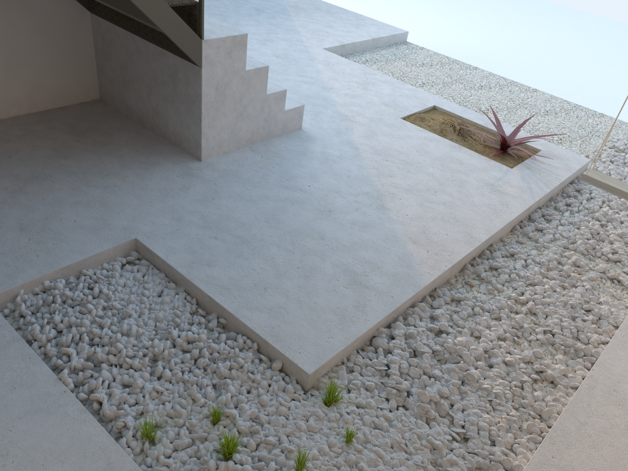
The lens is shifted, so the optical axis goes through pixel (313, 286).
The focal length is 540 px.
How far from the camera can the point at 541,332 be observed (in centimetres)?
272

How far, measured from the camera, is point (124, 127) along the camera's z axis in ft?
11.9

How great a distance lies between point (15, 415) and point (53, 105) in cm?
255

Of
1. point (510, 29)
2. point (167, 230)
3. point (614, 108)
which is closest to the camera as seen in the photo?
point (167, 230)

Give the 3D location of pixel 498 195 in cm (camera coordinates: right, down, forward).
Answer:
(123, -61, 361)

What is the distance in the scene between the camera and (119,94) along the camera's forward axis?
3.73m

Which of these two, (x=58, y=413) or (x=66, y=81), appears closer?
(x=58, y=413)

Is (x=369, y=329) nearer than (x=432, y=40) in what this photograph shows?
Yes

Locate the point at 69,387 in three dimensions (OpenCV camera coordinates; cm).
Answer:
(-93, 39, 206)

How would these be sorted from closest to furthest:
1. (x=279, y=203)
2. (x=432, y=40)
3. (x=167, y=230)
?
(x=167, y=230) < (x=279, y=203) < (x=432, y=40)

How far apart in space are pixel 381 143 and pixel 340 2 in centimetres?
807

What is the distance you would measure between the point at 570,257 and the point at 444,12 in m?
9.67

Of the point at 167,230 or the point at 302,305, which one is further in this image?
the point at 167,230

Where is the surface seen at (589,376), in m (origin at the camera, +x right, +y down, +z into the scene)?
(1.27, 0.41, 2.49)

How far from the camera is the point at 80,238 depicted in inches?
105

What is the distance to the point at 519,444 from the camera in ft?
7.15

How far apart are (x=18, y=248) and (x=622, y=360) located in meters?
2.92

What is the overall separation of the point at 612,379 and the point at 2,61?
3844 millimetres

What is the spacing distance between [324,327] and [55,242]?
1368mm

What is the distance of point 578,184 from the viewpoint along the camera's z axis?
410 cm

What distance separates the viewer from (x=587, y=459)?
2.13 m

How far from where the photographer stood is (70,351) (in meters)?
2.18

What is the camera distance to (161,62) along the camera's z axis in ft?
10.8
